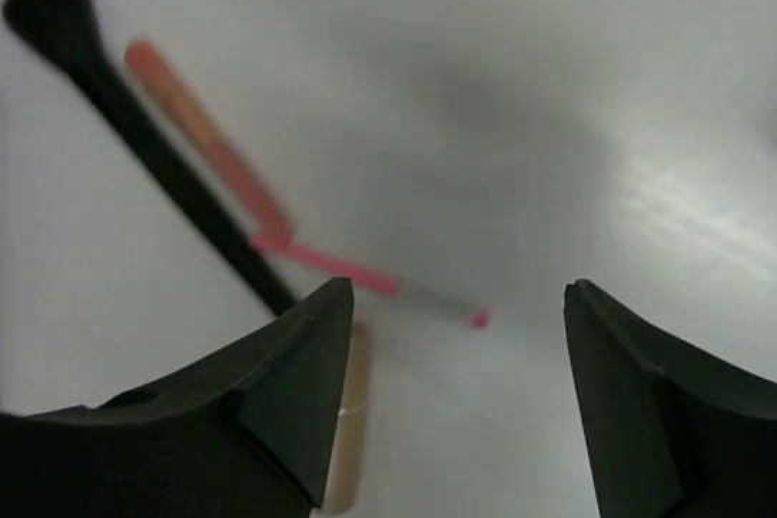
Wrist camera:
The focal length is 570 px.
**Which horizontal direction does the tan tube at (345, 472) take toward the black brush handle at (49, 13) in this image, right or left?**
Left

**Moving 0.065m along the pointing direction, do the gripper's fingertips overshoot the black brush handle at (49, 13)?**
No

**Ignoring left and right, is the black brush handle at (49, 13) up or down from the tan tube at (345, 472) in the picture?**
Up

